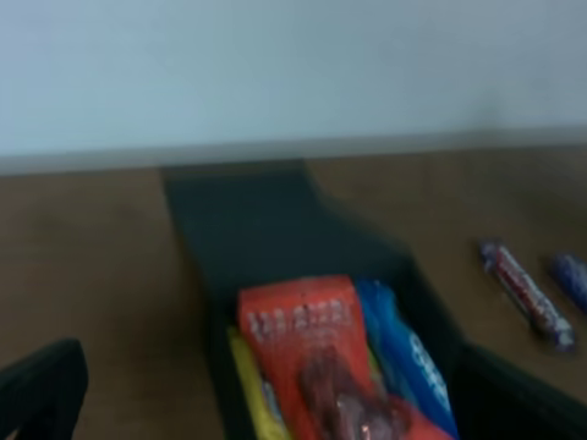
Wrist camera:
Tell me whether the jaws would still fall short of the blue Oreo pack at [412, 374] once pushed 10 centimetres along their axis. -> Yes.
Right or left: which way to slide the gripper toward the blue Oreo pack at [412, 374]? -> Right.
In the gripper frame, how far must I translate up or down so I'm aligned with the blue Oreo pack at [412, 374]? No need to be exact. Write numbers in words. -> Down: nineteen centimetres.
